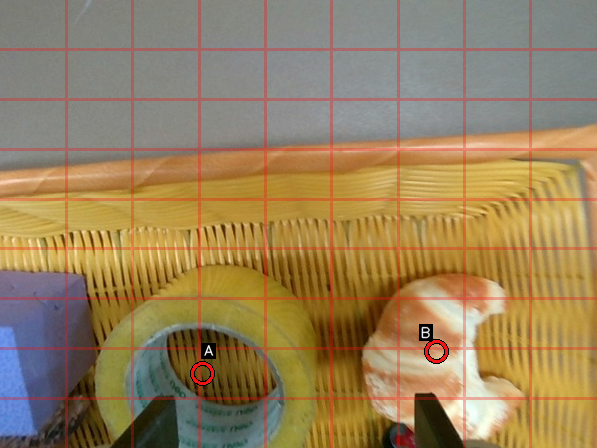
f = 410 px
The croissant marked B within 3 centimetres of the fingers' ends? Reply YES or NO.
NO
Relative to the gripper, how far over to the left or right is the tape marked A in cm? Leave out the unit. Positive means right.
-6.5
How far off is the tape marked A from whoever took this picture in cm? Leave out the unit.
25.6
